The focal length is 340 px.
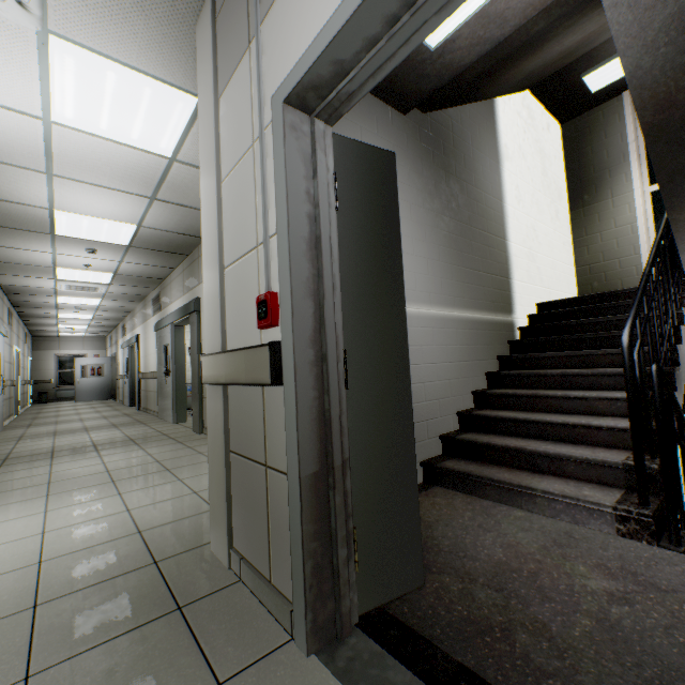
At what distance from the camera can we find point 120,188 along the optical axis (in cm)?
411

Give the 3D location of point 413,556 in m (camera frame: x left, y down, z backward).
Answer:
(-0.33, 0.98, -1.56)

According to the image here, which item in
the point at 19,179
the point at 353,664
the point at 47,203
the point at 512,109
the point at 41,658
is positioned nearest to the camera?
the point at 353,664

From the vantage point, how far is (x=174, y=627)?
4.62ft

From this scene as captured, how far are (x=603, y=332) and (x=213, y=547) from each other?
3867 mm

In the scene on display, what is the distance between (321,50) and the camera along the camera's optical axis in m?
1.16

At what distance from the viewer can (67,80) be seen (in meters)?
2.59

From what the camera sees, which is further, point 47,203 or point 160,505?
point 47,203

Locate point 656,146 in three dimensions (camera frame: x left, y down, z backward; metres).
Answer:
(-2.43, -1.52, -2.65)

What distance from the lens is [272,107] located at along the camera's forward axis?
1431 millimetres

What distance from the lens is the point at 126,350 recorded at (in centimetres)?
1234

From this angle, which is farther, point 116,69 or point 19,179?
point 19,179

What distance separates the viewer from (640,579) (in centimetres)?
154

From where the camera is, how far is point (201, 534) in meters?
2.21

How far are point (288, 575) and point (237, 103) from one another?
7.37ft

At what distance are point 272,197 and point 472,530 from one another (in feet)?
7.06

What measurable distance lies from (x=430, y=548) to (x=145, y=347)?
10.4m

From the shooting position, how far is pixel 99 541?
86.5 inches

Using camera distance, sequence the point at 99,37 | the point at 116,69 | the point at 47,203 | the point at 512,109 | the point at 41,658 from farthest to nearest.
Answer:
the point at 512,109
the point at 47,203
the point at 116,69
the point at 99,37
the point at 41,658

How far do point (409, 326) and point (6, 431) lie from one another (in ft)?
30.4

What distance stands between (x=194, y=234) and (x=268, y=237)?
477 cm

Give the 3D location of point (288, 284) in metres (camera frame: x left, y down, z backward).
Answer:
(0.21, -0.23, -1.33)

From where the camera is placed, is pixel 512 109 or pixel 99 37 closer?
pixel 99 37
